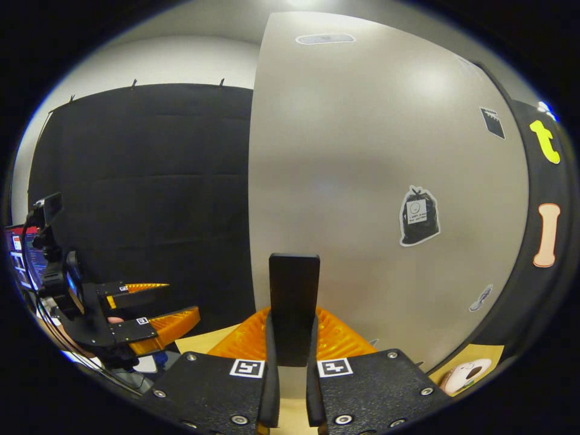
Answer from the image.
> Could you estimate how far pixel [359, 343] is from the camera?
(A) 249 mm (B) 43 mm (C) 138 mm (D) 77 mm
(D)
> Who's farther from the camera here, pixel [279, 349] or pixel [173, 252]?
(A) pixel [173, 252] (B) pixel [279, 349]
(A)
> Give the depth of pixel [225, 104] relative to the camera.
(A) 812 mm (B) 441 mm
(B)
